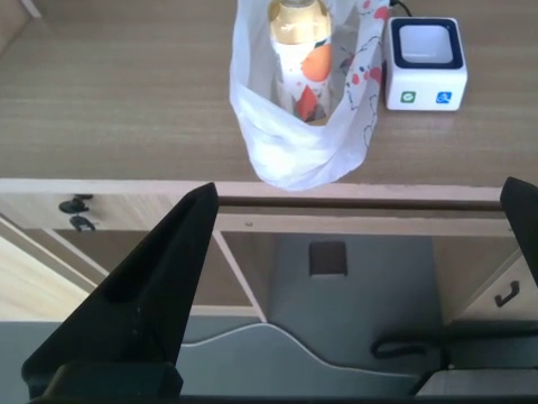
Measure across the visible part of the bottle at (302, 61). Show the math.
True size ≈ 5.7 cm
Edge pixels: (278, 62), (332, 60)
Size in the image = √((332 - 278)² + (62 - 60)²) = 54 px
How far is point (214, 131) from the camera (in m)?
0.467
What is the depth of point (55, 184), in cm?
43.2
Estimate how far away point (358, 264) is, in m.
1.141
